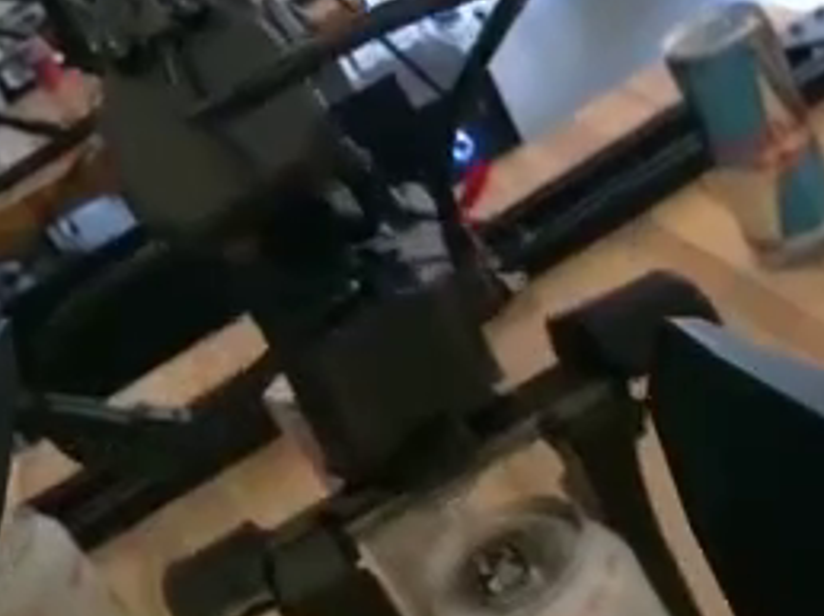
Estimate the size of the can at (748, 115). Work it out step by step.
Actual size ≈ 13.7 cm
Opposite edges: (708, 16), (807, 259)
Size in pixels = sqrt((807 - 708)^2 + (259 - 16)^2) = 262 px
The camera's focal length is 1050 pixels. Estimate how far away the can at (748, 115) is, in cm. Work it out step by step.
Distance = focal length * actual size / size in pixels = 1050 * 13.7 / 262 = 54.9 cm
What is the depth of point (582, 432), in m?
0.299
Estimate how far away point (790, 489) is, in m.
0.085
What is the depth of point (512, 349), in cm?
62.3
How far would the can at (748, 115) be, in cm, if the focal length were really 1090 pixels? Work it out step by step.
Distance = focal length * actual size / size in pixels = 1090 * 13.7 / 262 = 57.0 cm
